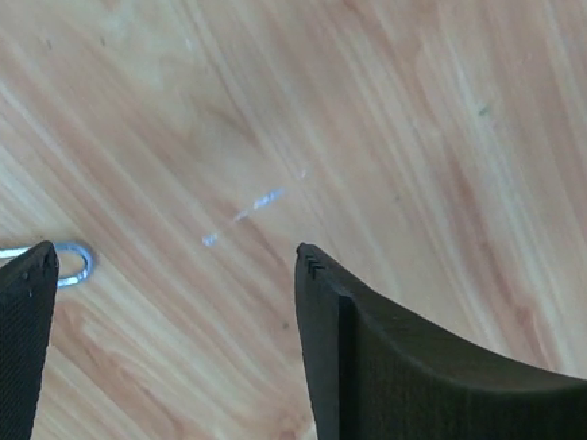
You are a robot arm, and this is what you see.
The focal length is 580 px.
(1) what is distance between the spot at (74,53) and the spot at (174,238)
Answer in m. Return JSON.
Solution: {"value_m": 0.091}
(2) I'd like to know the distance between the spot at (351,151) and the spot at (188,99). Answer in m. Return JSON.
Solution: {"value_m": 0.077}
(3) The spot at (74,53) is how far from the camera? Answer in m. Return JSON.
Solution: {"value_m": 0.208}
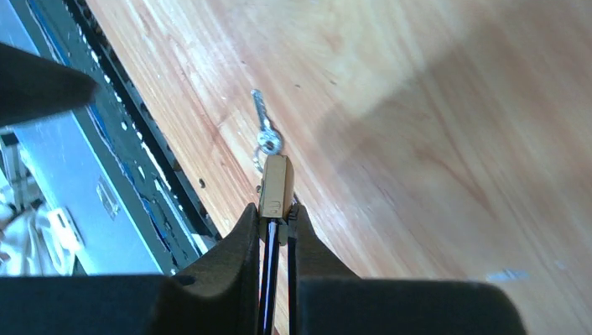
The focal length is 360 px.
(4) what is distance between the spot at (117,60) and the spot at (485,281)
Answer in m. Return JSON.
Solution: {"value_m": 0.310}
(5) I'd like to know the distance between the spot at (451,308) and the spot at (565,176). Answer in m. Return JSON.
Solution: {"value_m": 0.100}
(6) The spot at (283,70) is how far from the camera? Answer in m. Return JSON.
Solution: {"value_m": 0.167}
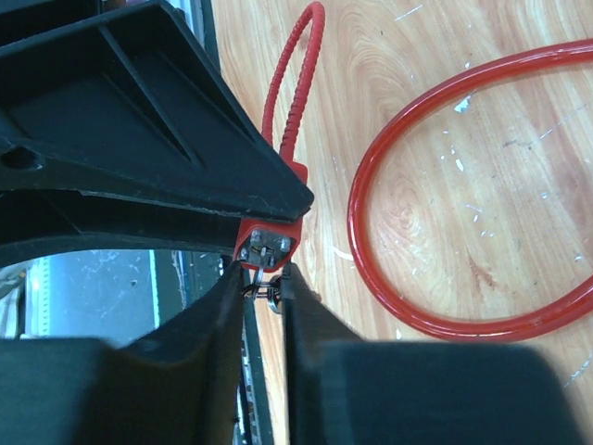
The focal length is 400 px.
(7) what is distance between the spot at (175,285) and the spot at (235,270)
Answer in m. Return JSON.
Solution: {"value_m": 0.349}
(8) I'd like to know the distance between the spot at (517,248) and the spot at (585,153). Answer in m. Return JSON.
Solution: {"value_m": 0.065}
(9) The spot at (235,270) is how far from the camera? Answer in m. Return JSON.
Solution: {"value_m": 0.134}
